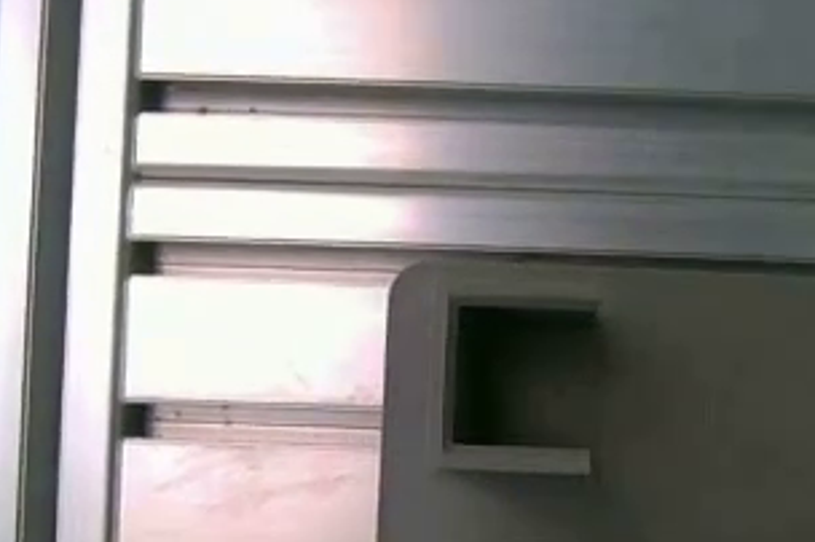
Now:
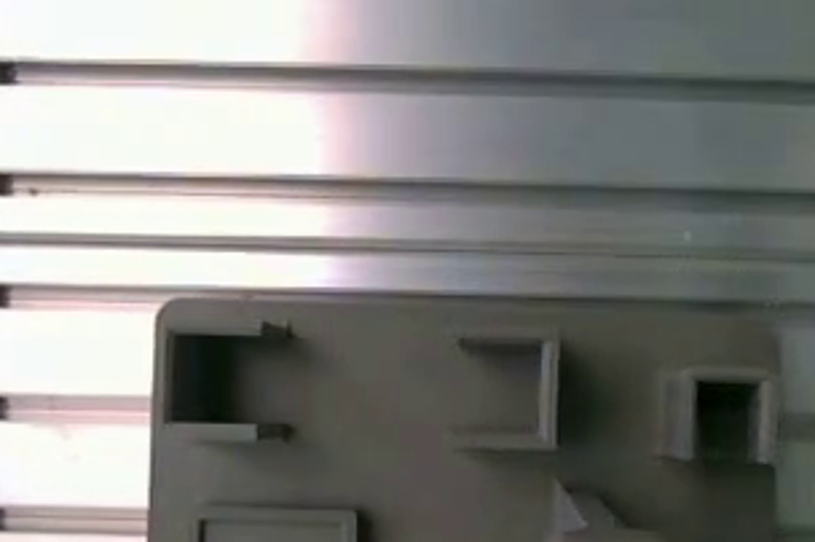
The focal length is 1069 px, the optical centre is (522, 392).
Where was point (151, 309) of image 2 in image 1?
[381, 282]
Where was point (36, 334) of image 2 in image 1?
[209, 311]
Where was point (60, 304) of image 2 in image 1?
[246, 272]
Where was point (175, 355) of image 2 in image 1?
[457, 337]
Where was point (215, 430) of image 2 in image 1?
[521, 458]
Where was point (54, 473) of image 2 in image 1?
[232, 518]
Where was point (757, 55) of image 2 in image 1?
out of view
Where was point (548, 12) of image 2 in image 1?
out of view
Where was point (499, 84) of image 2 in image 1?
out of view
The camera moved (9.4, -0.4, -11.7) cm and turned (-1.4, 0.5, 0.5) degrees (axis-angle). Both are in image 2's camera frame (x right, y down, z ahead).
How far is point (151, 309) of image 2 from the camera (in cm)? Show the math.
Same point in image 1: (381, 282)
Lens distortion: small
With the camera's turn undone = (381, 282) rotated by (1.4, -0.5, -0.5) degrees = (370, 257)
Parallax in x = 370 - 151 = 219 px
Pixels from centre = 370 - 522 = -152 px
Depth = (focal length * move right - pixels from centre * move ahead) / parallax = (1069 * 9.4 - (-152) * (-11.7)) / 219 = (10048.6 - 1778.4) / 219 = 8270.2 / 219 = 37.8 cm
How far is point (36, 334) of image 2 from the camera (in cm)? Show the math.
Same point in image 1: (209, 311)
Lens distortion: small
With the camera's turn undone = (209, 311) rotated by (1.4, -0.5, -0.5) degrees = (197, 287)
Parallax in x = 197 - 36 = 161 px
Pixels from centre = 197 - 522 = -325 px
Depth = (focal length * move right - pixels from centre * move ahead) / parallax = (1069 * 9.4 - (-325) * (-11.7)) / 161 = (10048.6 - 3802.5) / 161 = 6246.1 / 161 = 38.8 cm
